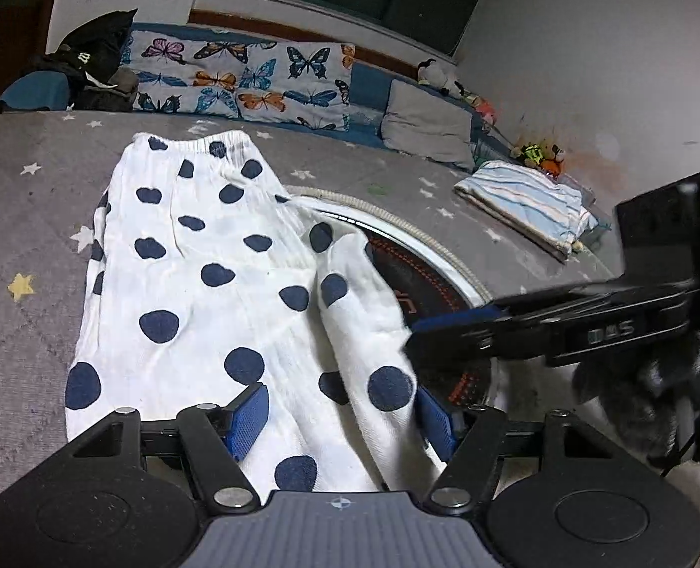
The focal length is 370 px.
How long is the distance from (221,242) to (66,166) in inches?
7.46

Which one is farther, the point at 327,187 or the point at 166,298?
the point at 327,187

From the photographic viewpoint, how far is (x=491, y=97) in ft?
7.650

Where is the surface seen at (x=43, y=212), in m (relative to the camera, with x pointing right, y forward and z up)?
(-0.223, 0.202, 0.056)

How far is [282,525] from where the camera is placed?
0.052 metres

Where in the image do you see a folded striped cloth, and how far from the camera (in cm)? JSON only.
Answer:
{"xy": [525, 205], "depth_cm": 51.0}

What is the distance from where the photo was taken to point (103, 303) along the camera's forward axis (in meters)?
0.157

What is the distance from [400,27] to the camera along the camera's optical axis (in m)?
2.375

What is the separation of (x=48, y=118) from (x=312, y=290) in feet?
1.391

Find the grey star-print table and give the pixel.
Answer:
(15,210)

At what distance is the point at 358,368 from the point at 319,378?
0.026 m

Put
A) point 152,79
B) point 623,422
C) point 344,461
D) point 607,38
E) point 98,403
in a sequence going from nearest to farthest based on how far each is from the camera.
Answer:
1. point 98,403
2. point 344,461
3. point 623,422
4. point 152,79
5. point 607,38

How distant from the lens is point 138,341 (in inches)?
5.97

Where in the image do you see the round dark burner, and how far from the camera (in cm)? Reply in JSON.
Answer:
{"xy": [426, 289], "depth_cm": 30.1}

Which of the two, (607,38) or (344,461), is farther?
(607,38)

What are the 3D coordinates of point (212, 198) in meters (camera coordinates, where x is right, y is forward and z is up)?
(-0.107, 0.275, 0.068)

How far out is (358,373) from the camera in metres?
0.162

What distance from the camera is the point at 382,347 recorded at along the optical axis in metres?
0.170

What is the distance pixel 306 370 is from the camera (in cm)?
18.0

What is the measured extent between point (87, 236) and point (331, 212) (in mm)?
214
